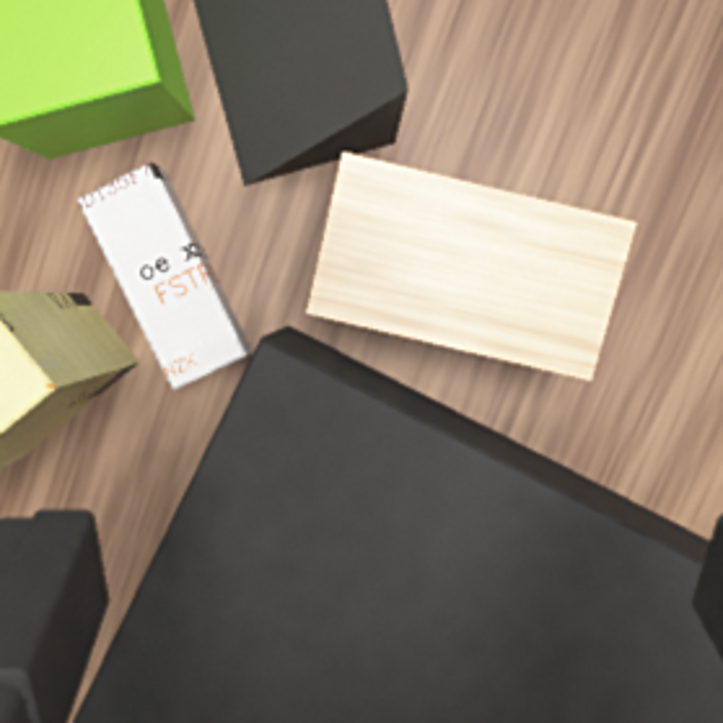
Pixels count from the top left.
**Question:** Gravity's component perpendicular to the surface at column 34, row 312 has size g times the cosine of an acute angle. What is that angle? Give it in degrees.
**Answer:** 90

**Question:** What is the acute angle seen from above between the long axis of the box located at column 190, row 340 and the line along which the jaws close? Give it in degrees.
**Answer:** 64

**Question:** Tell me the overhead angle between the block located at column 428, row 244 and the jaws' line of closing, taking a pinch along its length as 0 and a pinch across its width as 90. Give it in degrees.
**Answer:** 13

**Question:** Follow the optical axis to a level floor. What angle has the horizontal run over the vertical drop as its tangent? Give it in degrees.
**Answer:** 5

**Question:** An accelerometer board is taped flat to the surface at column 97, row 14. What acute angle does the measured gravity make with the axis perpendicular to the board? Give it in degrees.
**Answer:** 0

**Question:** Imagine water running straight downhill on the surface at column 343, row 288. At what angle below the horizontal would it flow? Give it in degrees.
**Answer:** 0

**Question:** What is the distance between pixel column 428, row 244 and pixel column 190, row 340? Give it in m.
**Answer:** 0.073

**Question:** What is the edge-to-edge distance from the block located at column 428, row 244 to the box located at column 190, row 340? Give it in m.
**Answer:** 0.022

